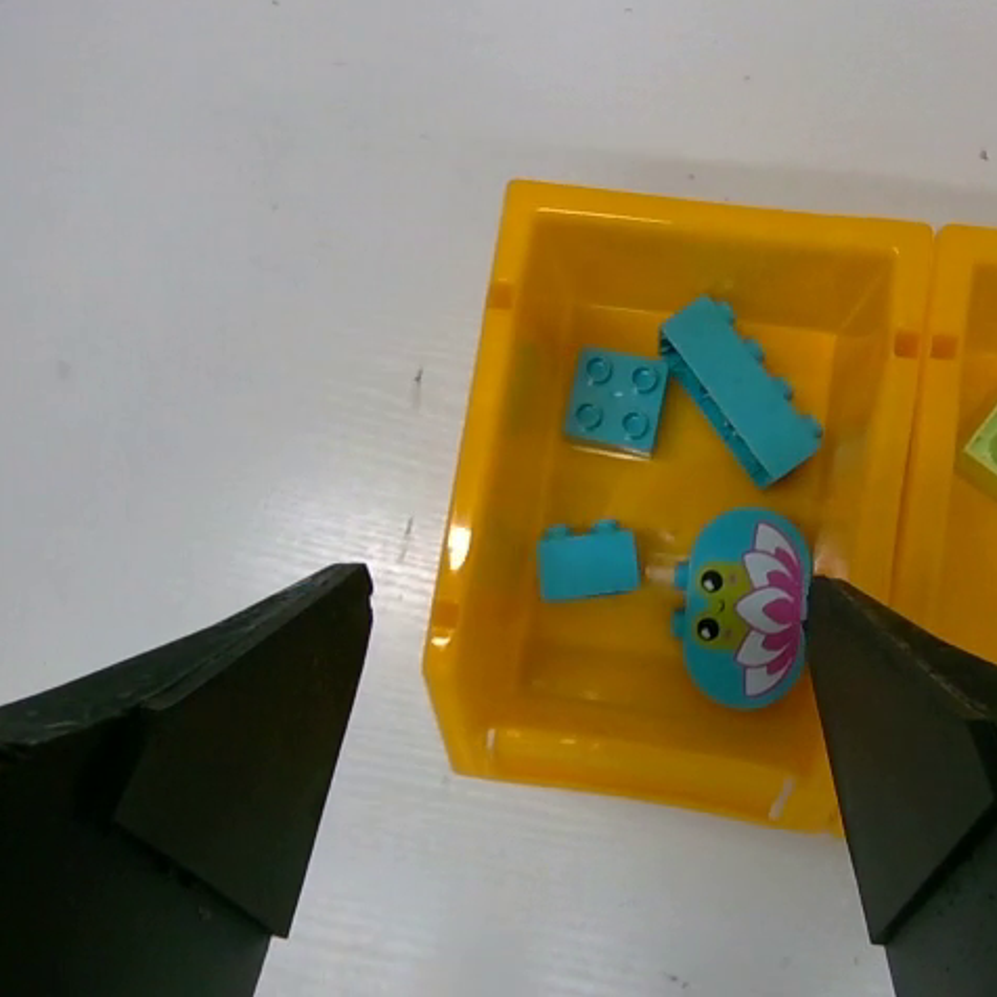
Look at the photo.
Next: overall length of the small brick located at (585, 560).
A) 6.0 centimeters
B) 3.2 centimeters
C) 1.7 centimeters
B
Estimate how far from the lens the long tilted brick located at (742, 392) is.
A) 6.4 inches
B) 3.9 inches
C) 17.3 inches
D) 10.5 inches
D
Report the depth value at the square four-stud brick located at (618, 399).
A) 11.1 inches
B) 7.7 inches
A
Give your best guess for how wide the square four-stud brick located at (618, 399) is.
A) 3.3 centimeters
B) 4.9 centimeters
A
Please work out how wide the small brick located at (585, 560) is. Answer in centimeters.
2.2 centimeters
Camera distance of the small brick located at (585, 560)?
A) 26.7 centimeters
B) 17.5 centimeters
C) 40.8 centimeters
A
